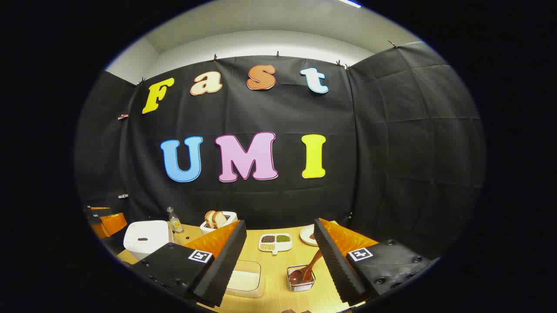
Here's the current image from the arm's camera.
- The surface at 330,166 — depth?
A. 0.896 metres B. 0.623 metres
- A.
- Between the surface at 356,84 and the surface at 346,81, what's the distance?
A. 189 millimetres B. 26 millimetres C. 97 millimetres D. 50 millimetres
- C.
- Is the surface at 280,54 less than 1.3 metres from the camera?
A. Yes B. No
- A.
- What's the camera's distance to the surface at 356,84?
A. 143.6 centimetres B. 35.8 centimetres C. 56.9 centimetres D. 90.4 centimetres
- D.
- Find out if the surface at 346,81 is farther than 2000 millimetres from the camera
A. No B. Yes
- A.
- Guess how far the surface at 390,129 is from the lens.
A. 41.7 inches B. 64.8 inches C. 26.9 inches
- C.
